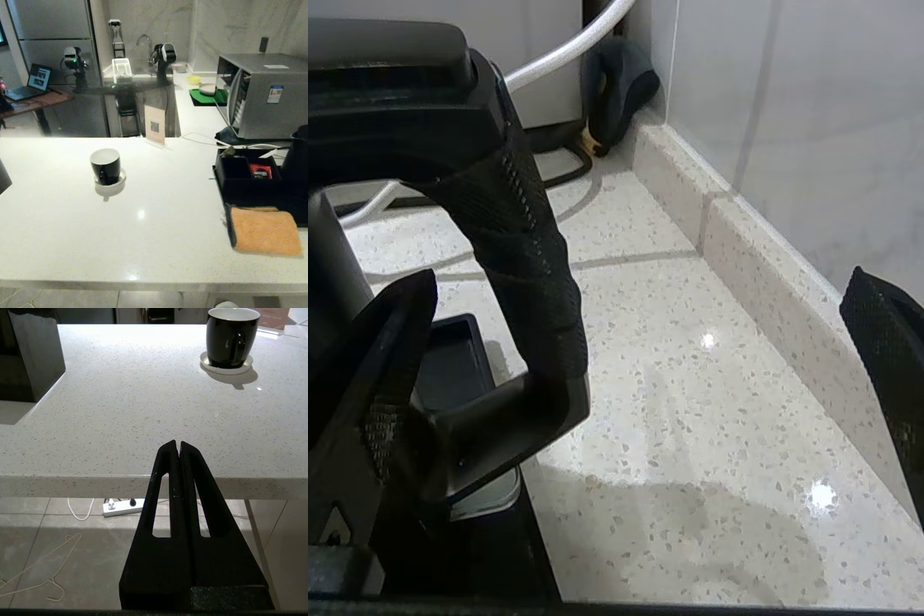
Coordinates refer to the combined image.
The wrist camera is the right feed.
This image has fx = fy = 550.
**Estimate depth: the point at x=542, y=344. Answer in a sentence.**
That's 15 cm.

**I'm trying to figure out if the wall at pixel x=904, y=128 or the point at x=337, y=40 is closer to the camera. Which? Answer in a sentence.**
The point at x=337, y=40 is closest.

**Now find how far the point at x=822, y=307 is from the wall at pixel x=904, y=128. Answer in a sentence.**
I'd say 9 cm.

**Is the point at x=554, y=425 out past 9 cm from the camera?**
Yep.

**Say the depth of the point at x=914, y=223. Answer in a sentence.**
The point at x=914, y=223 sits about 22 cm away.

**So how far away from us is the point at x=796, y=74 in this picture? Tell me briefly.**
Roughly 26 cm.

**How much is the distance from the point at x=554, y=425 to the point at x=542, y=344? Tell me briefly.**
Close to 4 cm.

